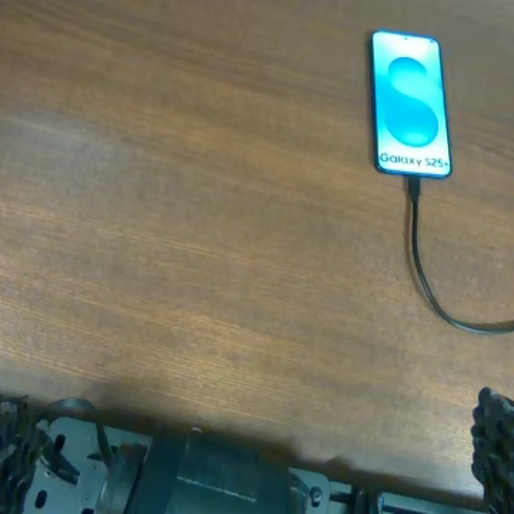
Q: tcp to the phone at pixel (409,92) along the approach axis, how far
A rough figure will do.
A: About 41 centimeters
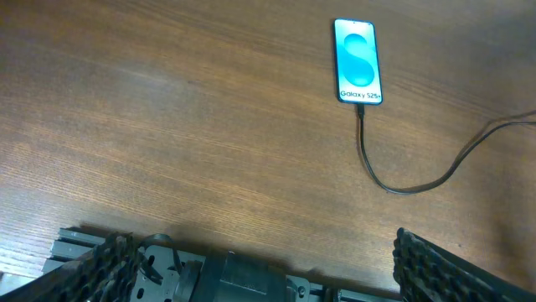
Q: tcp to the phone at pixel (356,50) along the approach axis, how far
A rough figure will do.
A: About 42 centimeters
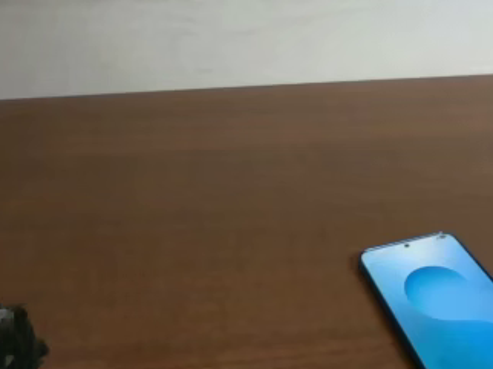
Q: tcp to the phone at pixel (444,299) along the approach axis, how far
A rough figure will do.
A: About 17 centimeters
